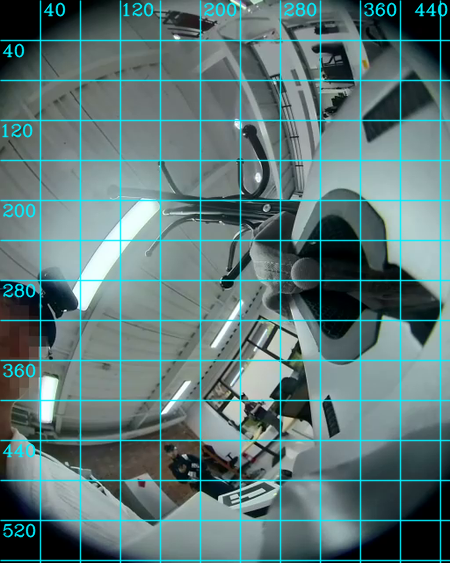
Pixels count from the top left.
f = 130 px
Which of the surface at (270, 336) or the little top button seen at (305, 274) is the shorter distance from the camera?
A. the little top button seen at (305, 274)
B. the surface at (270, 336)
A.
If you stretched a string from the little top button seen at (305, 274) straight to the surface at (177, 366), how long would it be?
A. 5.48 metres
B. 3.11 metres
B.
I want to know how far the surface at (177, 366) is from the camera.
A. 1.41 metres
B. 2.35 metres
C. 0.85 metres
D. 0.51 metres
B.
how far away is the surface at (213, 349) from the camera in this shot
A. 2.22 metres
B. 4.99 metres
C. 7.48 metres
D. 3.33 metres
D.
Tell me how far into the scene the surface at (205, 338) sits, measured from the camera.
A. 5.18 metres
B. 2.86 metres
B.
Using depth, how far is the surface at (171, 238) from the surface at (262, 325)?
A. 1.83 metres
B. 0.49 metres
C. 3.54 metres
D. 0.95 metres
C.
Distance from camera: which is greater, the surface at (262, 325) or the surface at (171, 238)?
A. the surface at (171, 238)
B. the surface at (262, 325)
B.
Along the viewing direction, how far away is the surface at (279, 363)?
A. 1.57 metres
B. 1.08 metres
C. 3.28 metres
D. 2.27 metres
C.
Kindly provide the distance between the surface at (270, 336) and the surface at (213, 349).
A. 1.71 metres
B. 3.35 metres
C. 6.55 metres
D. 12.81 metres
A.
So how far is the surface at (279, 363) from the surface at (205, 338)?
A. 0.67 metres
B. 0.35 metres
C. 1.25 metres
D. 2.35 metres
D.
